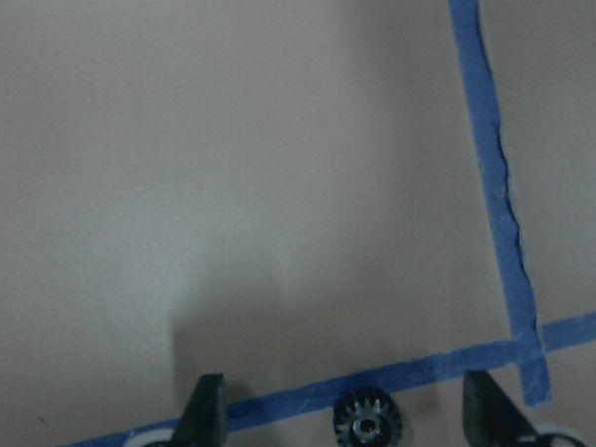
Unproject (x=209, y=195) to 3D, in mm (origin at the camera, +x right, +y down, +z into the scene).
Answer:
(-28, -9, 147)

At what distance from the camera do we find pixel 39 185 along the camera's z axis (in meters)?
0.146

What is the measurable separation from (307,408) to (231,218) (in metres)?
0.069

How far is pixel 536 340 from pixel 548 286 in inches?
0.75

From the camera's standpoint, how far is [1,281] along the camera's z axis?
14.8cm

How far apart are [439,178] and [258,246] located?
0.063 m

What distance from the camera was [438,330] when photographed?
153 millimetres

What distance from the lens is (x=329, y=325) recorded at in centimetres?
15.2

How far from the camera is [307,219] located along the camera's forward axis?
0.488 feet

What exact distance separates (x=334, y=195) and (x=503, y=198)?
56 millimetres

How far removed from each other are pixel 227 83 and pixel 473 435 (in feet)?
0.435

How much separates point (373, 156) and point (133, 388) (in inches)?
4.32

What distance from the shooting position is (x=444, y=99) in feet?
0.480

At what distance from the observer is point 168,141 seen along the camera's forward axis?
5.73 inches

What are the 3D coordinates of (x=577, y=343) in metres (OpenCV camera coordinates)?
(0.096, 0.041, 0.155)

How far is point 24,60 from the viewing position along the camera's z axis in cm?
14.2

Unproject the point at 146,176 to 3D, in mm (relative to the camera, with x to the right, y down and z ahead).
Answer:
(-48, -15, 146)

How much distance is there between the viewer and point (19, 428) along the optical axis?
0.153m
